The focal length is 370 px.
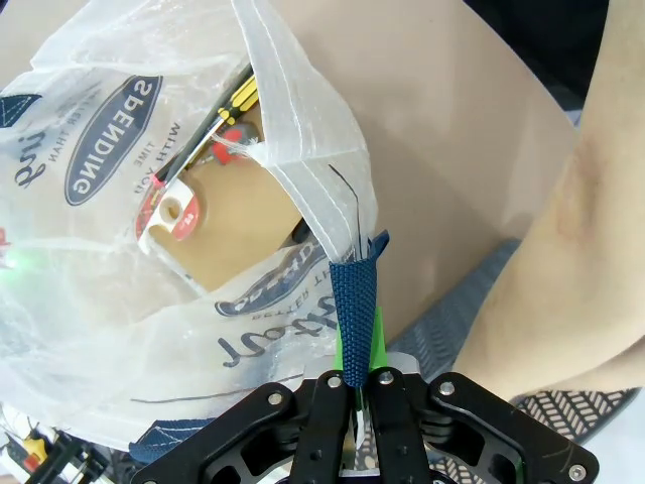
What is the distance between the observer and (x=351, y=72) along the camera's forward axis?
0.291m

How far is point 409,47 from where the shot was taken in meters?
0.283

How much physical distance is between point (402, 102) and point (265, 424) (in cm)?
28.1

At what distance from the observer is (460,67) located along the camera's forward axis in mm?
284

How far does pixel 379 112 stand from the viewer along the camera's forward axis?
0.974ft

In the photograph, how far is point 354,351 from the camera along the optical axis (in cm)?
10.7

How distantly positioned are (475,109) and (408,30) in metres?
0.092

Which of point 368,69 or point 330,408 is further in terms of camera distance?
point 368,69

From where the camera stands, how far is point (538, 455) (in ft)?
0.212

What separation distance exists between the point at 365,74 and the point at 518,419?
0.948ft

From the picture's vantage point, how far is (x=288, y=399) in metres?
0.095

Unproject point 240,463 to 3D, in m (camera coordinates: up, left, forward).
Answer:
(-0.056, 0.023, 0.083)

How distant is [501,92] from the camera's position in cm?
28.6

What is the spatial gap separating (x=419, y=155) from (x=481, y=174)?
0.059 meters

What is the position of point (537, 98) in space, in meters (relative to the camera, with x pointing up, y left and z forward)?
(0.141, -0.197, 0.284)

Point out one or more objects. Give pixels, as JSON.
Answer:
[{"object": "red-and-white tape holder", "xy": [172, 216]}, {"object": "yellow-and-black screwdriver", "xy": [229, 98]}]

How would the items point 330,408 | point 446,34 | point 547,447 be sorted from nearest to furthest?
point 547,447 < point 330,408 < point 446,34

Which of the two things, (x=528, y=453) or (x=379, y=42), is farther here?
(x=379, y=42)
